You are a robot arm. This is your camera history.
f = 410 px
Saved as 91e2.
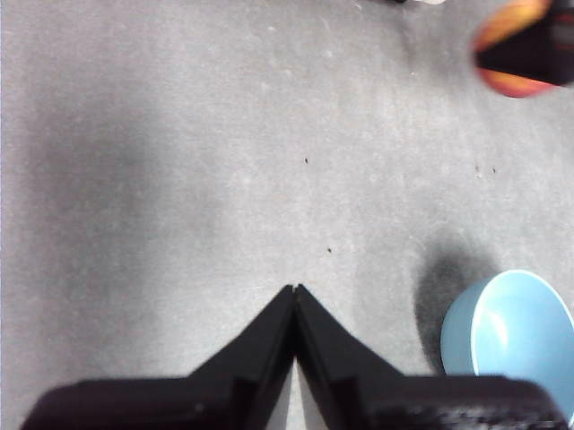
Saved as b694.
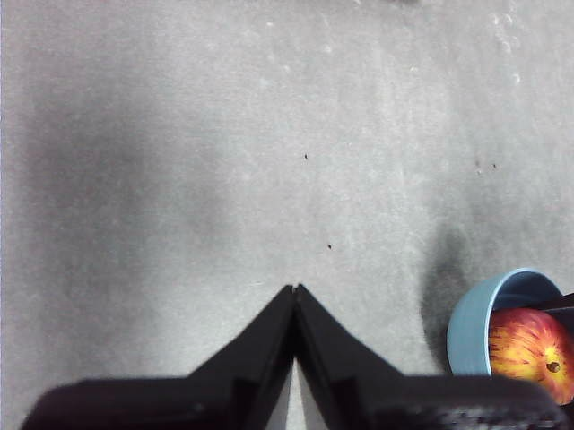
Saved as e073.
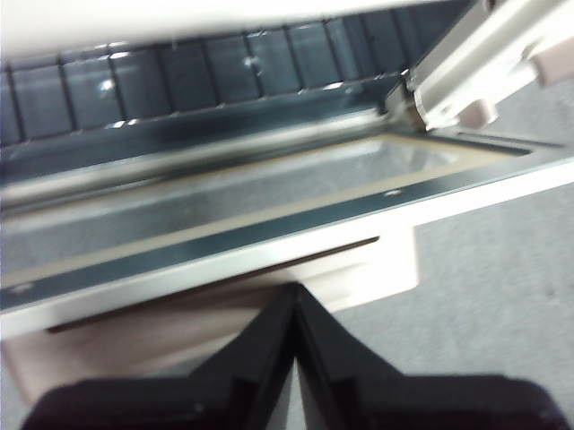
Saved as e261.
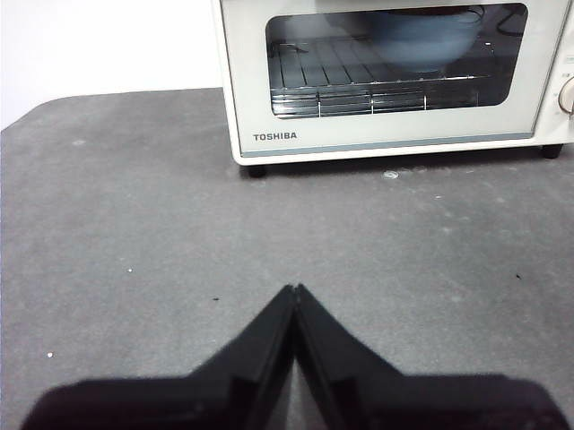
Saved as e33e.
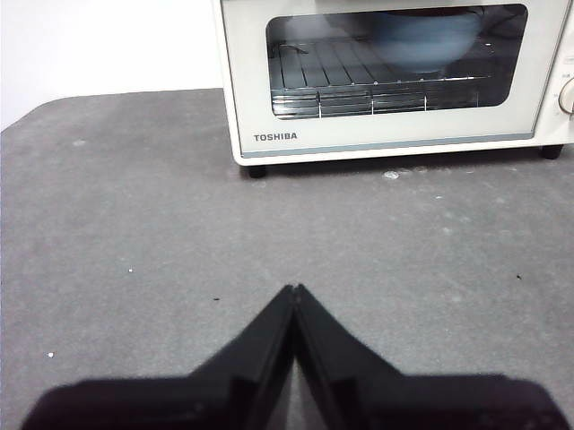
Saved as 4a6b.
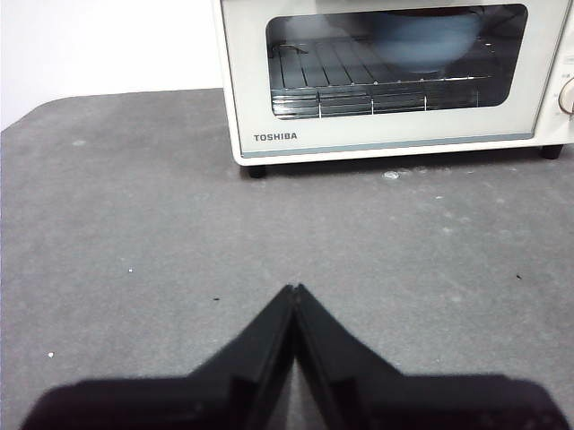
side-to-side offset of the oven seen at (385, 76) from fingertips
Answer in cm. 8.2 centimetres right
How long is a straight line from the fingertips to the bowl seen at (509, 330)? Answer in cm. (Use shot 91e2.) Approximately 30.4 centimetres
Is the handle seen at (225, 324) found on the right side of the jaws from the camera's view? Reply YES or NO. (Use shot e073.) NO
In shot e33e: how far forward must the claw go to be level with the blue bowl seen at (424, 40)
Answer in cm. Approximately 27.8 centimetres
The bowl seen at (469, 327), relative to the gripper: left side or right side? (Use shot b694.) Right
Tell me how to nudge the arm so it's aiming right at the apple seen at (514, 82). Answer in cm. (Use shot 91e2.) 15.9 centimetres right, 5.7 centimetres up
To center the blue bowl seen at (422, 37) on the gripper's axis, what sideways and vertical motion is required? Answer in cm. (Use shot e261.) 10.8 centimetres right, 9.1 centimetres up
